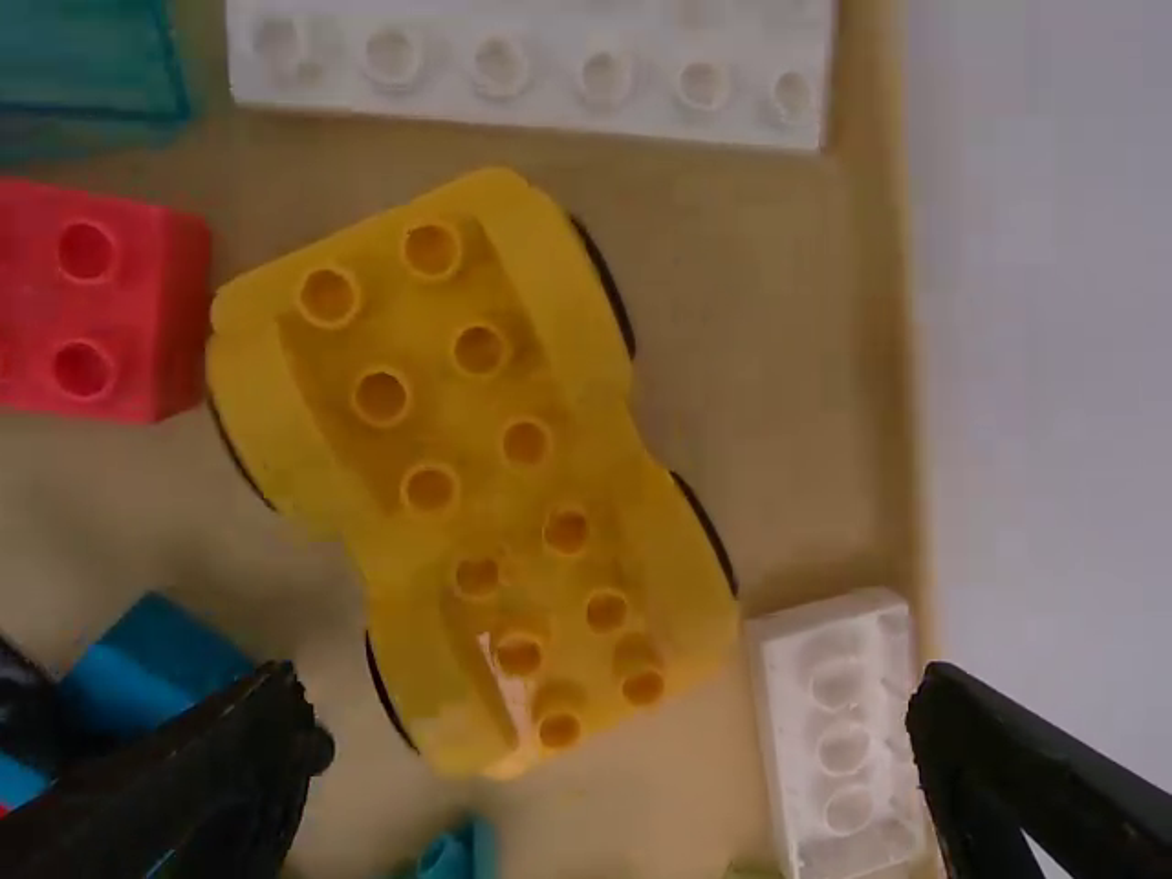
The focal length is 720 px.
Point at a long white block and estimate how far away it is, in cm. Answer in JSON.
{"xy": [531, 65], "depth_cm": 11.5}
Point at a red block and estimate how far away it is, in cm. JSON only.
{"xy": [112, 304], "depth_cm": 10.1}
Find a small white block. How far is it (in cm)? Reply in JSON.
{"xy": [841, 731], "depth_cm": 15.2}
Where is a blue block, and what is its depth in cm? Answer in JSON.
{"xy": [154, 676], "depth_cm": 11.5}
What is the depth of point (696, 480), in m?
0.145
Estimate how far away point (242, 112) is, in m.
0.117
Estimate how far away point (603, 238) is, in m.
0.131
